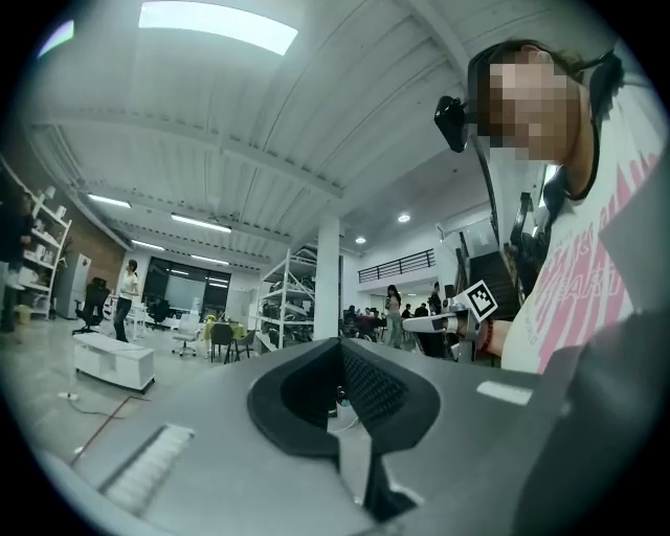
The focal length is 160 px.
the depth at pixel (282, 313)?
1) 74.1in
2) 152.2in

1

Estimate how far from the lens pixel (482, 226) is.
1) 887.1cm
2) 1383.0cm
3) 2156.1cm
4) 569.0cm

4

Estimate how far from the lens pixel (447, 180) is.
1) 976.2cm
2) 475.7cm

2

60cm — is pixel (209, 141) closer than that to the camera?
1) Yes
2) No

2

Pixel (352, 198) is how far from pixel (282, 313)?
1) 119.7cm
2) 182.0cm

2

